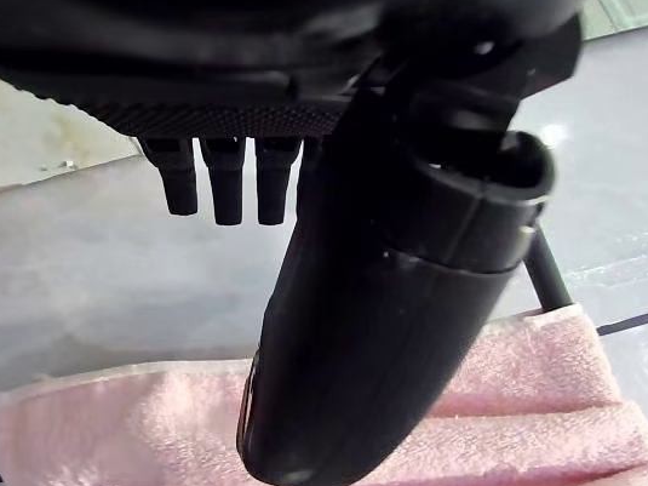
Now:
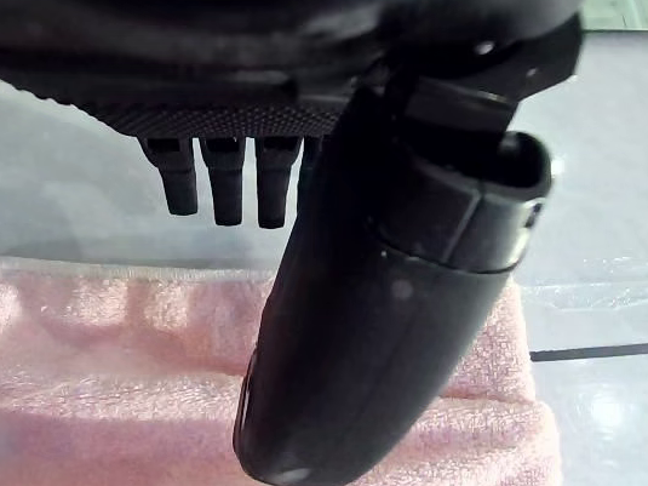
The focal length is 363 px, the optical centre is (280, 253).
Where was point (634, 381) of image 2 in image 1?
out of view
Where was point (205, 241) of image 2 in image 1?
hidden
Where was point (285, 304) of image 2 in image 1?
on the gripper
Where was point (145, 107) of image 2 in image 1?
on the gripper
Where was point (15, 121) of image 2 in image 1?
[114, 220]
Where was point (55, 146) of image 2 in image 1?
[151, 234]
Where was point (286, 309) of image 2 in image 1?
on the gripper
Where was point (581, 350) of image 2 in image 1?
[636, 319]
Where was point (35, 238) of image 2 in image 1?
[152, 312]
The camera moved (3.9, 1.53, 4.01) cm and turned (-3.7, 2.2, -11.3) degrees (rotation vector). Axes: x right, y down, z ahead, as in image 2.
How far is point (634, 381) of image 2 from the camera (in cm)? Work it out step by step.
Same point in image 1: out of view, so can't triangulate
Depth by eye ≈ 20.0 cm
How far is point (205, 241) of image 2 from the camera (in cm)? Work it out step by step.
Same point in image 1: hidden, so can't triangulate
Depth by eye ≈ 21.7 cm
